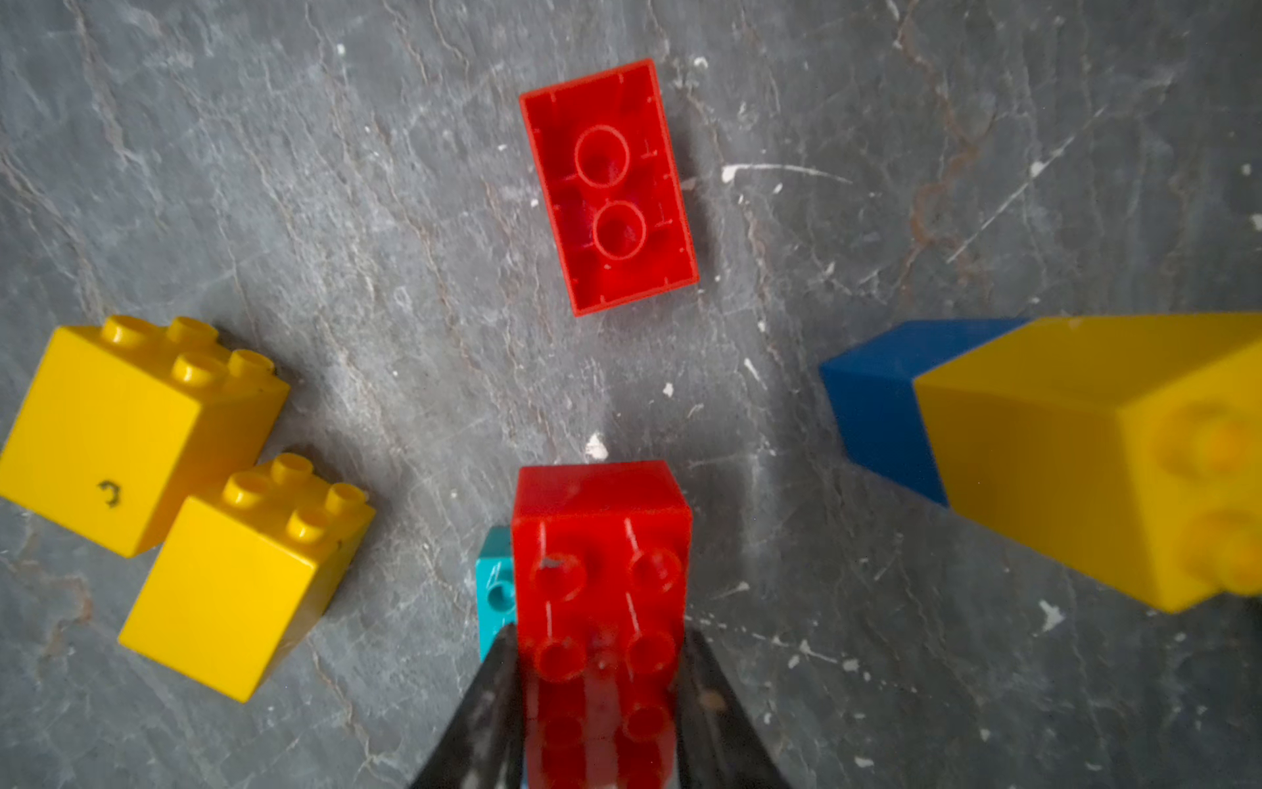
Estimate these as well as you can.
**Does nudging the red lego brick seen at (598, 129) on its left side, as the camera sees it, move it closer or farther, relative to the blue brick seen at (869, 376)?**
closer

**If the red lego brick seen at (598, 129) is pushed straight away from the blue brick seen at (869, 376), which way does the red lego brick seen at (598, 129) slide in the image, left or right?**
left

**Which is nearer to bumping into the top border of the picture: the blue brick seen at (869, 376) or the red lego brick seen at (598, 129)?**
the red lego brick

